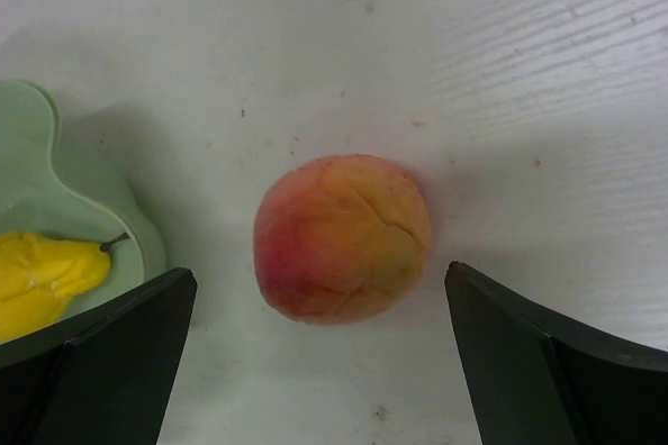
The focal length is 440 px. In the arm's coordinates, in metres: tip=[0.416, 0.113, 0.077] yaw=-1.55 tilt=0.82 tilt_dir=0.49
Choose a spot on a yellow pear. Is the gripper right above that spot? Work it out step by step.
Yellow pear: pixel (28, 275)
Spot straight below the gripper: (318, 275)
Error right in the image ≈ -0.185 m
Error up in the image ≈ -0.023 m
Image right, in the arm's axes = (cos(yaw), sin(yaw)) = (cos(-1.55), sin(-1.55)) = (0.021, -1.000)
Image up, in the arm's axes = (-sin(yaw), cos(yaw)) = (1.000, 0.021)
Move = error right × image right + error up × image up = -0.185 × (0.021, -1.000) + (-0.023) × (1.000, 0.021) = (-0.027, 0.185) m
New position = tip + move = (0.416, 0.113) + (-0.027, 0.185) = (0.389, 0.298) m
Length of the move = √((-0.027)² + 0.185²) = 0.187 m
Lined up (within 0.02 m)? 0.187 ≥ 0.02, so no
